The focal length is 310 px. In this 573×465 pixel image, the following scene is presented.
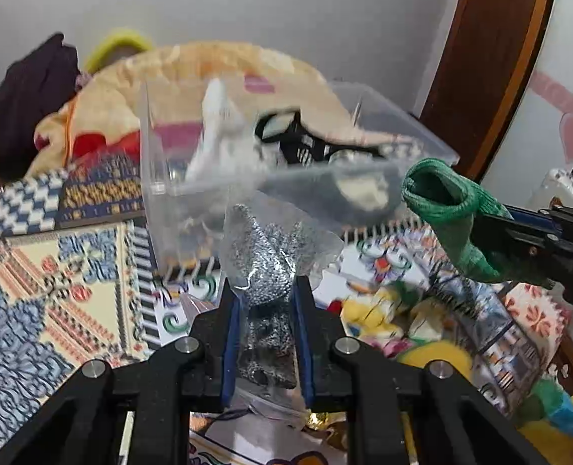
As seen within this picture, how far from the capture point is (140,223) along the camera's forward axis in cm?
22.6

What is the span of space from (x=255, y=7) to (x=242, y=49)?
82.0cm

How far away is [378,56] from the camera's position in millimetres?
1773

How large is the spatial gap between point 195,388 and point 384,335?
0.125 meters

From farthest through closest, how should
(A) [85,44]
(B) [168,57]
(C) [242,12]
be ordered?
(C) [242,12] > (A) [85,44] > (B) [168,57]

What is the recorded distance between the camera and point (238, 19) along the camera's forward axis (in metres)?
1.277

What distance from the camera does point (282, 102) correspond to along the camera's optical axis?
0.309 metres

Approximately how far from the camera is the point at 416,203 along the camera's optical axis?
148mm

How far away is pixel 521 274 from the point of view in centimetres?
13.7

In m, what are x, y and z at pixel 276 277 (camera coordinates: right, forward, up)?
(-0.004, 0.116, -0.017)

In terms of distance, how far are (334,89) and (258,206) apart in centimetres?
24.6

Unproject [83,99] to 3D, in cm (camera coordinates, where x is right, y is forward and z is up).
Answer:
(-47.8, 56.2, 30.8)

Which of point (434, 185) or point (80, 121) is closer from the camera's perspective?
point (434, 185)

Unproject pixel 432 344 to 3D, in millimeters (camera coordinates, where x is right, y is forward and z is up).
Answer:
(74, 136, -58)

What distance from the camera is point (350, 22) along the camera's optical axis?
1.514 meters

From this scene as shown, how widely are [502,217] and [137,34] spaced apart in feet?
5.145

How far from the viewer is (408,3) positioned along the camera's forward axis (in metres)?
1.518

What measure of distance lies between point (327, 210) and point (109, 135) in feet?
1.652

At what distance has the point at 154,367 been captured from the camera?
2.74 inches

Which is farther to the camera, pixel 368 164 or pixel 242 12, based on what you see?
pixel 242 12

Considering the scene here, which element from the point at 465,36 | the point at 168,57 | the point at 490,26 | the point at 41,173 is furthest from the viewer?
the point at 465,36

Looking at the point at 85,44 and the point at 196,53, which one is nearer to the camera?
the point at 196,53

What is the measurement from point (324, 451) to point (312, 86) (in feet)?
1.076
